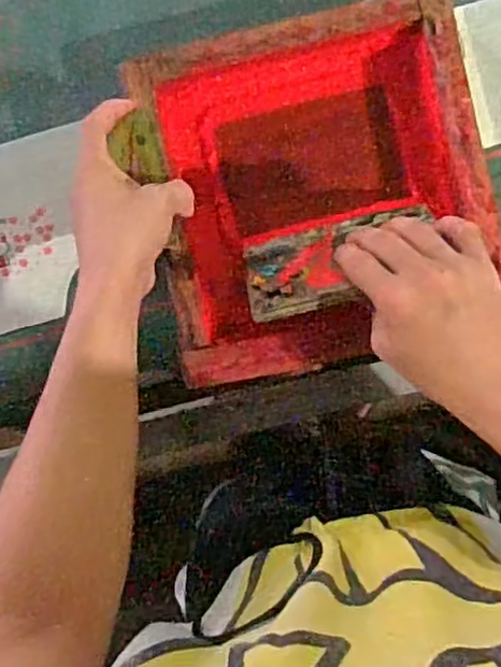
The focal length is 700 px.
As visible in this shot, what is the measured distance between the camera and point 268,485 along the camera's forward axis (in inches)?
22.26

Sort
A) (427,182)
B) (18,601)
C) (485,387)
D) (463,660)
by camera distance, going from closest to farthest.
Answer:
(463,660)
(18,601)
(485,387)
(427,182)

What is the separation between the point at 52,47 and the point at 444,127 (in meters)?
0.33

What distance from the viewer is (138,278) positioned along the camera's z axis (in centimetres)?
46.9

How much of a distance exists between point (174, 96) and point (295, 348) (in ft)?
0.72

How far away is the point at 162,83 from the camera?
1.727ft

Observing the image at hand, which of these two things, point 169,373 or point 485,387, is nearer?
point 485,387

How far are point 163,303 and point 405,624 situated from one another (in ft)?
0.95

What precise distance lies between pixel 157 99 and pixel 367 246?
0.20 m

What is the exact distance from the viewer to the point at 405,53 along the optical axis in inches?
20.83

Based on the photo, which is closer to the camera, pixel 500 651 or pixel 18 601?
pixel 500 651

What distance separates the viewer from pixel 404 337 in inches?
17.34

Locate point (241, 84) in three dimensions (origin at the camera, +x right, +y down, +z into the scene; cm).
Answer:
(-0.7, -19.4, 54.2)

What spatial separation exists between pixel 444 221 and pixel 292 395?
0.19 m

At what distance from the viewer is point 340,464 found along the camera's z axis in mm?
571

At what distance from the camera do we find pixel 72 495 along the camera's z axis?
16.87 inches

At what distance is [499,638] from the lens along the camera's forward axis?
0.34 metres

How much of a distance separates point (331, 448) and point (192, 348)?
0.14 metres

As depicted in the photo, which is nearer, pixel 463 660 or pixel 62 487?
pixel 463 660

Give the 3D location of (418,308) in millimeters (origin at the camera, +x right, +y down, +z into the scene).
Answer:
(104, -16, 436)

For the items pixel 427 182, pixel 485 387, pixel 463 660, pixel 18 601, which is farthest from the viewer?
pixel 427 182

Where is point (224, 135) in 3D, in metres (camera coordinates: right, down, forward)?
(-0.021, -0.159, 0.558)

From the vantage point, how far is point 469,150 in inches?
20.47
